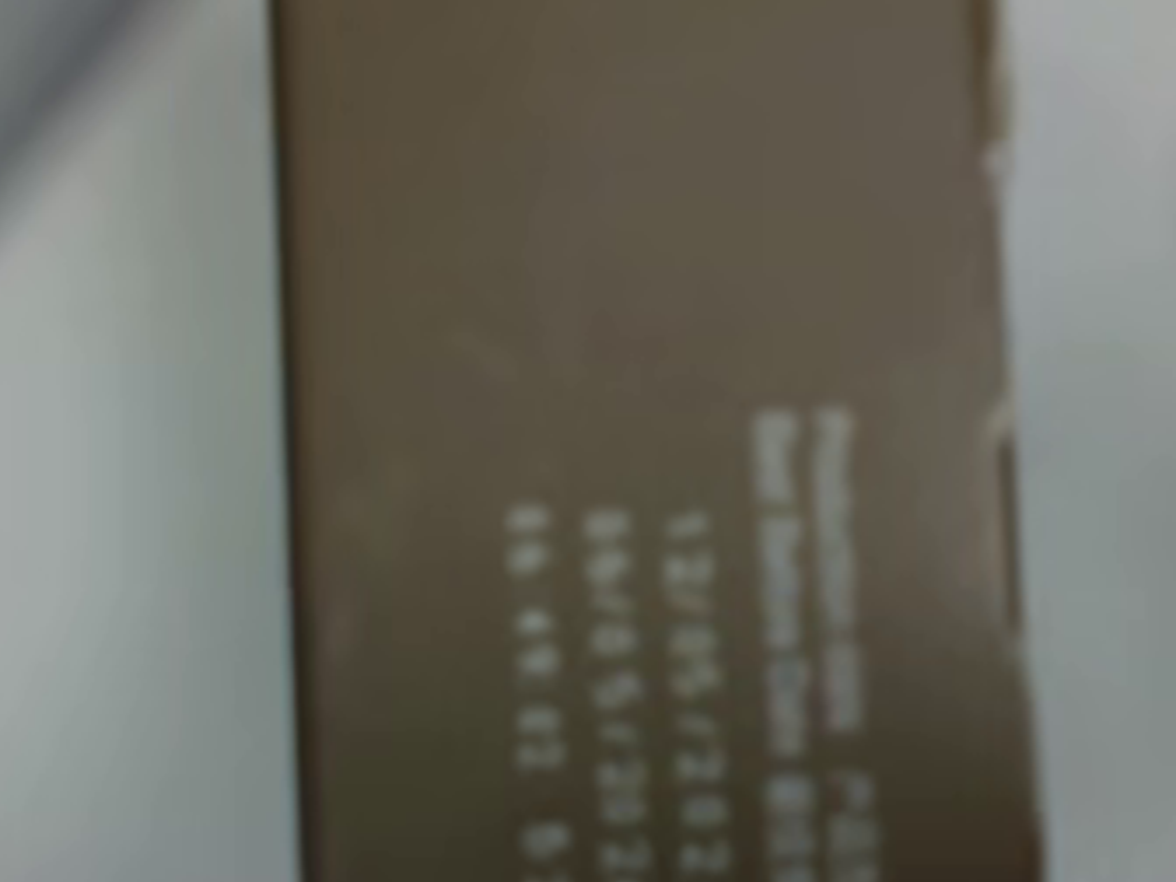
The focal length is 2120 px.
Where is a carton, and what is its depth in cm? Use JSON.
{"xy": [652, 393], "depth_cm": 9.2}
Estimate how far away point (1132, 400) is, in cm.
18.0
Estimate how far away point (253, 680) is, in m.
0.209
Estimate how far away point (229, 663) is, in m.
0.210
